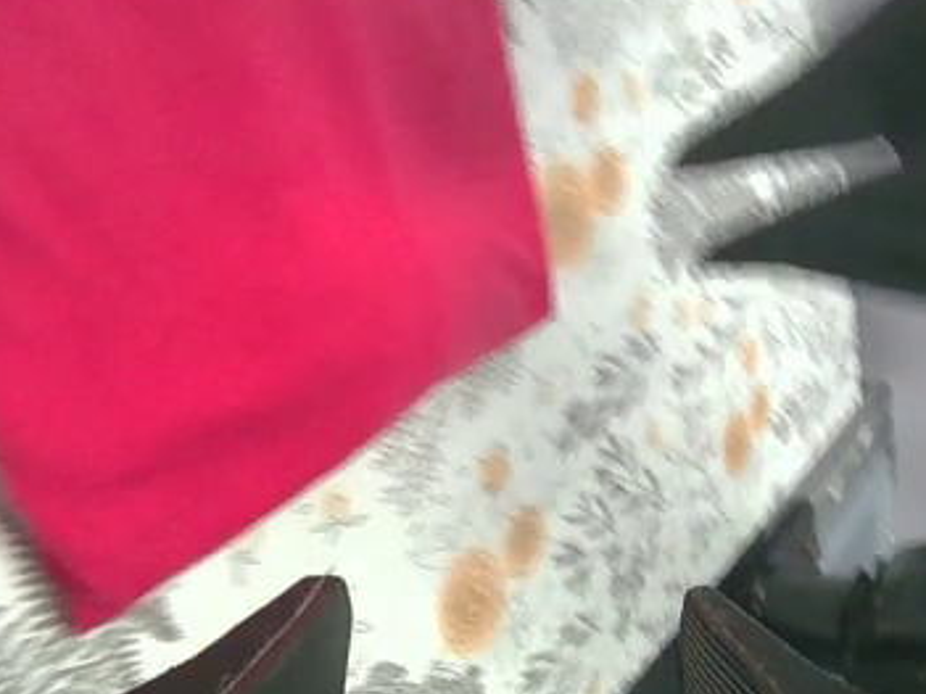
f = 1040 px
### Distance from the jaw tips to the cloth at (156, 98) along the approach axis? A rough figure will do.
The cloth at (156, 98) is 15 centimetres ahead.

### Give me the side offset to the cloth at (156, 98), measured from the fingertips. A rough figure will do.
9 centimetres left, roughly.

